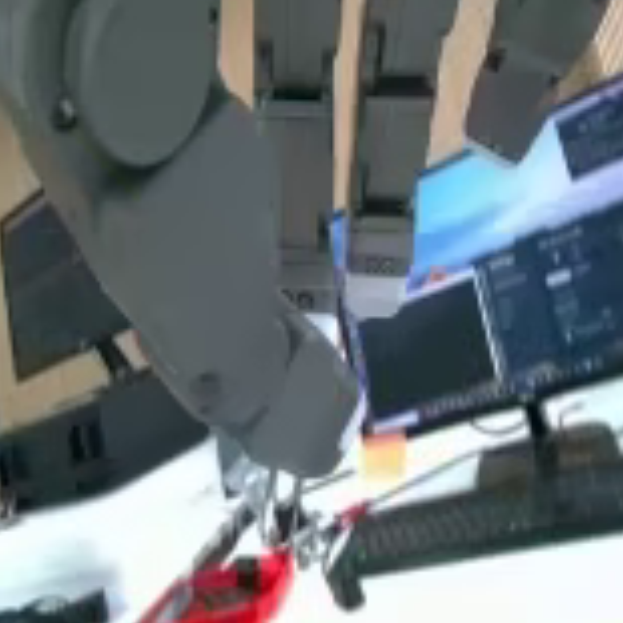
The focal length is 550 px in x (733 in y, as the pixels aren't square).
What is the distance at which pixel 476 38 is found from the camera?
2455 millimetres

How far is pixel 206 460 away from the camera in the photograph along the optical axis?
1222 mm

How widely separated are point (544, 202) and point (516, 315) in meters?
0.137

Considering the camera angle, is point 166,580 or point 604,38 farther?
point 604,38

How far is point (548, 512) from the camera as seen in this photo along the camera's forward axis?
0.693 meters

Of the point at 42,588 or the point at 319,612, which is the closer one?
the point at 319,612

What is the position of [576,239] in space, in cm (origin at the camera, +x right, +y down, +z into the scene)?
(39.3, -8.2, 83.9)

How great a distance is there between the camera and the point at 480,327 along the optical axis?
34.93 inches

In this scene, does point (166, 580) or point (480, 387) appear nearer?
point (480, 387)

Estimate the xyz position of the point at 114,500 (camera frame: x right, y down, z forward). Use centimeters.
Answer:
(-35.2, 25.3, 97.5)

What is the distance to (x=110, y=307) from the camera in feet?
3.785

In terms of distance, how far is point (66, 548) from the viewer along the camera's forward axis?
95.5 cm

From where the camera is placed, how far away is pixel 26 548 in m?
0.993

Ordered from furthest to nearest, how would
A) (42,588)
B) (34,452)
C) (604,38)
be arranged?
(604,38)
(34,452)
(42,588)

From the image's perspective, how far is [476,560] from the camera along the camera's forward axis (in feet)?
2.250

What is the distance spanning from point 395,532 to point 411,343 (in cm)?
23.9

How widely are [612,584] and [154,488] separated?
773 mm

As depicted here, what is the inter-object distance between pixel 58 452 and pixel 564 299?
955 millimetres

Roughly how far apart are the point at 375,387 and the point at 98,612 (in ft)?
1.704

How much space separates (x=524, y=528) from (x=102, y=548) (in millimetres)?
668

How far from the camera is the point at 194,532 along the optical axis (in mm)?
1124

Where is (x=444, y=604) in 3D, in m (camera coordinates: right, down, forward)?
(0.142, 0.239, 0.622)

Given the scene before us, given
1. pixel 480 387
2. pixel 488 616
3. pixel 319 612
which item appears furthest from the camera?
pixel 480 387
